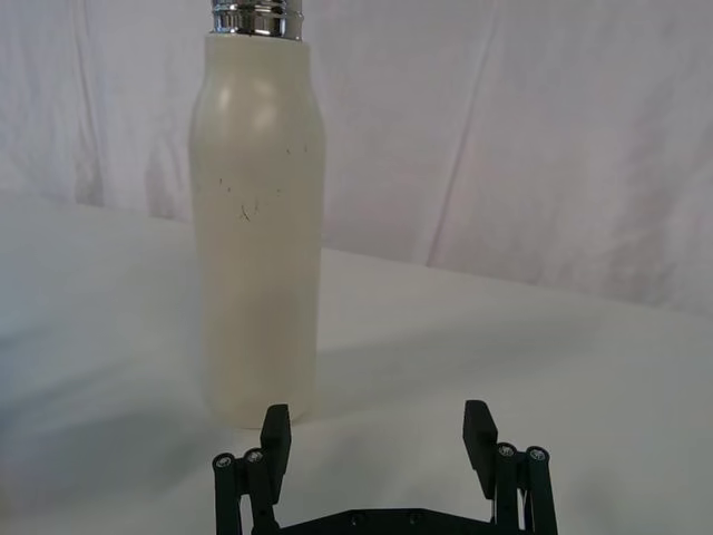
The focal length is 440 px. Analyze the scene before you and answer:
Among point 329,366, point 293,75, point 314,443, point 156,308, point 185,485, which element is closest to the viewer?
point 293,75

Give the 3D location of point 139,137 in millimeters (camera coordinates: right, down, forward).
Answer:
(-317, -197, 626)

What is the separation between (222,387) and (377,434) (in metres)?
0.094

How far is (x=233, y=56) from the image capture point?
7.16 inches

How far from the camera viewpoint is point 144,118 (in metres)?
0.612

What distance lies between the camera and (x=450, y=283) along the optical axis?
0.480m

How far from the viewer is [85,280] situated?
0.417 m

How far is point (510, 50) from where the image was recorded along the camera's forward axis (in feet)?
1.486

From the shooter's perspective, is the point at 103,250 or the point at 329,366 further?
the point at 103,250

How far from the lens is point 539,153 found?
0.481m

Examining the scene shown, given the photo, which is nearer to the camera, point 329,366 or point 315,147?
point 315,147

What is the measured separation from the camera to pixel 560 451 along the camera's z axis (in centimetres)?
25.8

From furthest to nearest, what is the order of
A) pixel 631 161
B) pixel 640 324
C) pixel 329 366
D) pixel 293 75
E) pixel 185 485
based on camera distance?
pixel 631 161 > pixel 640 324 > pixel 329 366 > pixel 185 485 > pixel 293 75

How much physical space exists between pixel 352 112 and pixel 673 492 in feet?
1.507

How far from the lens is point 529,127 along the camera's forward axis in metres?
0.474

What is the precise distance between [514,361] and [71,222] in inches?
21.95

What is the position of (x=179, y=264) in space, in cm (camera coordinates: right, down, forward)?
(-19.3, -1.1, 46.7)

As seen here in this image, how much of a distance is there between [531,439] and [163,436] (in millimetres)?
216

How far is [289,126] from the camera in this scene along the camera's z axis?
0.629ft

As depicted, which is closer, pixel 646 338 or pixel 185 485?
pixel 185 485

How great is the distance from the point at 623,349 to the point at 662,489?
159 mm

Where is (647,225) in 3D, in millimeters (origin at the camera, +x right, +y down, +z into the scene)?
(316, -54, 479)

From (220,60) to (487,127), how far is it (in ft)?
1.206
